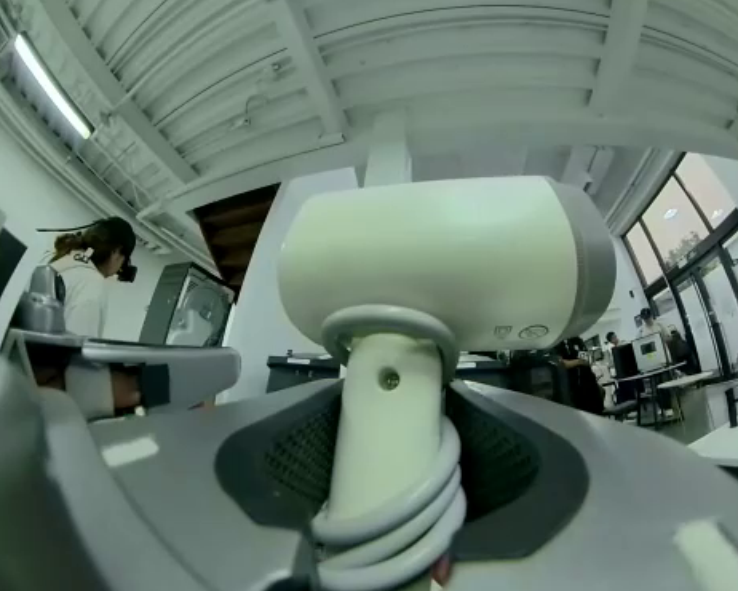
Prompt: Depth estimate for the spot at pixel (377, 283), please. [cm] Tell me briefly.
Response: Looking through the camera, the spot at pixel (377, 283) is about 9.1 cm away.

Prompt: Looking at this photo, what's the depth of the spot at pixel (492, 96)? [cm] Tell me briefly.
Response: The spot at pixel (492, 96) is at a depth of 120.4 cm.

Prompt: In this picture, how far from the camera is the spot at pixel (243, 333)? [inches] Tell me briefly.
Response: The distance between the lens and the spot at pixel (243, 333) is 56.0 in.

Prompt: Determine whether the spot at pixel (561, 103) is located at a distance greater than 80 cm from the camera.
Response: yes

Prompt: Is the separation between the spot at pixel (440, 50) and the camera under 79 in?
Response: yes

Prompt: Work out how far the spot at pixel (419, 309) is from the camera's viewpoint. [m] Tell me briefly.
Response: The spot at pixel (419, 309) appears at a camera distance of 0.090 m.

